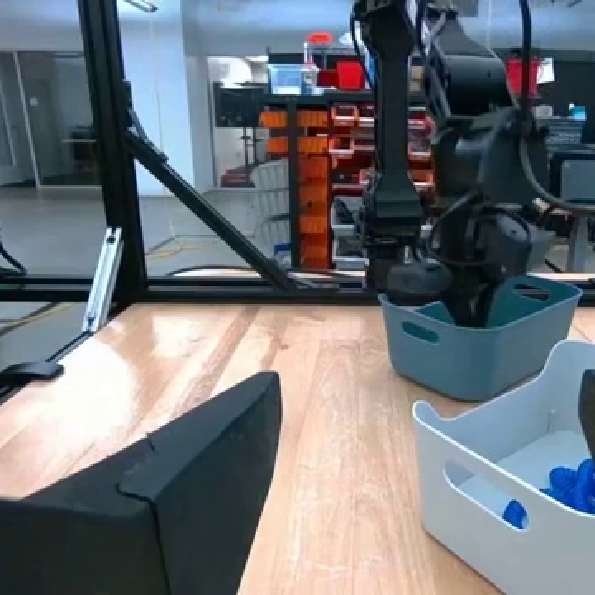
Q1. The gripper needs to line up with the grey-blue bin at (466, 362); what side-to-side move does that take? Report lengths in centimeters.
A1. 7.1 to the right

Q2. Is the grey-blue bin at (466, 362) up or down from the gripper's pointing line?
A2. down

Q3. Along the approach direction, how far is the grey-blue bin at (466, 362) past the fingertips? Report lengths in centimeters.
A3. 33.0

